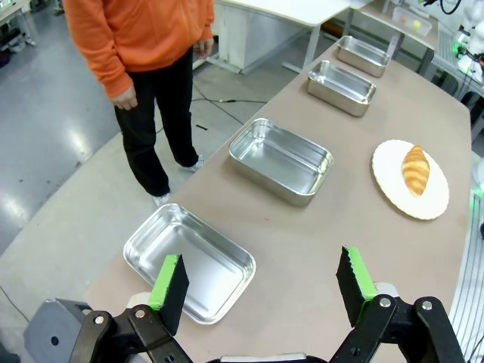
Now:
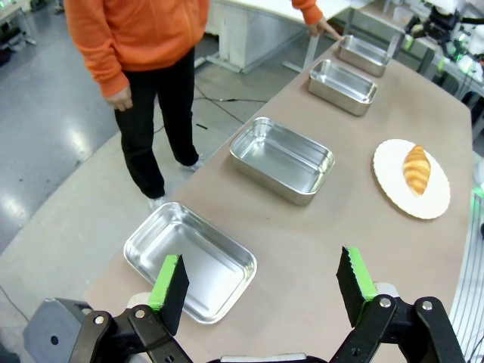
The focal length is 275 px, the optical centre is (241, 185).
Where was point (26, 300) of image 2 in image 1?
[27, 301]
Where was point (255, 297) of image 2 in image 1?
[255, 297]
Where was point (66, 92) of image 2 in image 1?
[66, 93]
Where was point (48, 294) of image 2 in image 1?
[48, 295]
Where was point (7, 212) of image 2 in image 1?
[7, 212]
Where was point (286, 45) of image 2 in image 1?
[285, 46]
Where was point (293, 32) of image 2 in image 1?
[293, 32]
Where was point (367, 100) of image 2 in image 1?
[366, 101]
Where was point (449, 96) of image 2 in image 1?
[448, 96]
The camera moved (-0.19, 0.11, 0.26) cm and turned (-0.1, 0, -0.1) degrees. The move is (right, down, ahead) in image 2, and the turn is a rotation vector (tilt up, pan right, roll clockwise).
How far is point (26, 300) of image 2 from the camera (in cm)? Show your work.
Match in image 1: (27, 301)
Lens distortion: too large to triangulate
Depth ≈ 113.2 cm
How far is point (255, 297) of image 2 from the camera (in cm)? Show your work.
Match in image 1: (255, 297)
Lens distortion: too large to triangulate
Depth ≈ 41.7 cm
